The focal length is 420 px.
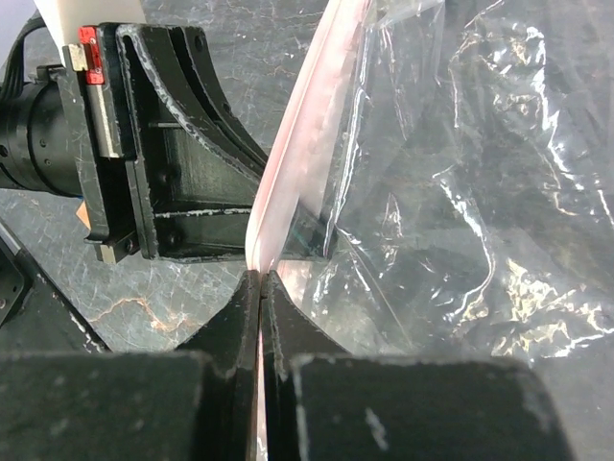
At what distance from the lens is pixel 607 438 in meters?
0.204

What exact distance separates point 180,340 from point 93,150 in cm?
18.7

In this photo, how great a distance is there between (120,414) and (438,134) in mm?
274

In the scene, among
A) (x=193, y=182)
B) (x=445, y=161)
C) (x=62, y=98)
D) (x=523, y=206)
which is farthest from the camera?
(x=445, y=161)

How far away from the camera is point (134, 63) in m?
0.153

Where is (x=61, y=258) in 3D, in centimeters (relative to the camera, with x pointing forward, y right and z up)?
(38.2, -24.0, -2.8)

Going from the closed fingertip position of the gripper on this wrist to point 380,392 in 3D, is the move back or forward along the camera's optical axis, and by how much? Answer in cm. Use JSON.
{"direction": "back", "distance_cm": 11.6}

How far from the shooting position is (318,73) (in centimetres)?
15.0

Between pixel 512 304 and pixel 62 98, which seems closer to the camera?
pixel 62 98

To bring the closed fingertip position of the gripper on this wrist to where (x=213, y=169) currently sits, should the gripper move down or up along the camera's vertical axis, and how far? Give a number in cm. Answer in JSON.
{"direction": "up", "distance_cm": 4.4}

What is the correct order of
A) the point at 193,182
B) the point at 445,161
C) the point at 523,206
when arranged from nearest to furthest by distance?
1. the point at 193,182
2. the point at 523,206
3. the point at 445,161

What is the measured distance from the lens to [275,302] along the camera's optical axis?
10.9cm

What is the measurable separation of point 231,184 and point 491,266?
15.5 centimetres

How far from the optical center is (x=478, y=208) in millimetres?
253

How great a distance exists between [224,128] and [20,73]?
0.107 meters

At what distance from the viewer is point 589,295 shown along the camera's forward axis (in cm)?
22.2

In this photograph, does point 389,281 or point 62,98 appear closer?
point 62,98

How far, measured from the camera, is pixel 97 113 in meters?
0.155

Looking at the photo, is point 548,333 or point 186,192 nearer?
point 186,192

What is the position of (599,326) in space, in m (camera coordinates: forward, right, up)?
(0.217, 0.142, -0.047)

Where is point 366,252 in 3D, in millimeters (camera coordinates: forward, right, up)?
(271, 37, -14)

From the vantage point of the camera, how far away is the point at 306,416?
31 millimetres

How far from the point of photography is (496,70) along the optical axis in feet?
0.892

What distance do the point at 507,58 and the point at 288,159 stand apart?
7.77 inches

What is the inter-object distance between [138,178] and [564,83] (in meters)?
0.244

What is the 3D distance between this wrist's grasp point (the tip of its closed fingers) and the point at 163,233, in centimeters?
6.2

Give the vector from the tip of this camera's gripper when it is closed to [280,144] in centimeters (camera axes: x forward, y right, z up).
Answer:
(0.1, 0.7, 4.8)
